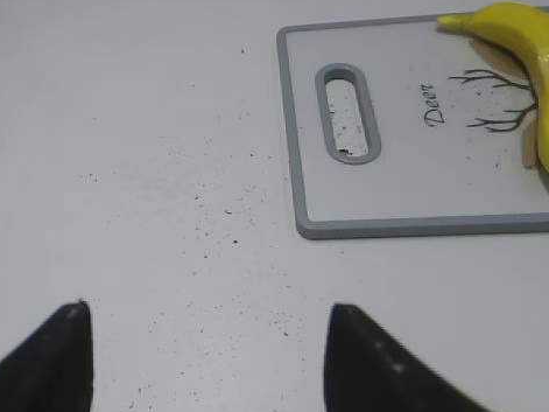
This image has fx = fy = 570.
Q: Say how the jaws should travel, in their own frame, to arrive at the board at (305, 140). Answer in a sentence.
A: In the end effector's own frame, reaching the board at (305, 140) takes a move of 78 millimetres to the right, 42 millimetres down and 322 millimetres forward.
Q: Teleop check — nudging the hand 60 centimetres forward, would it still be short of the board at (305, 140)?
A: No.
